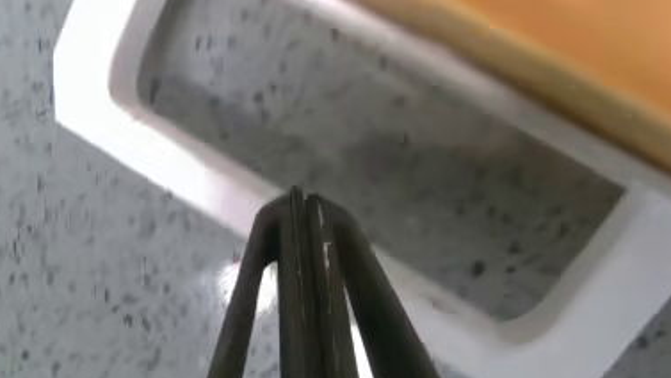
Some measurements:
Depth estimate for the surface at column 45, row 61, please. 17.4 cm, roughly.
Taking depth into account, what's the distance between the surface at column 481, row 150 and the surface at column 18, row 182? 14.2 cm
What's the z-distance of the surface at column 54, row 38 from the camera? Roughly 17.3 cm from the viewpoint.
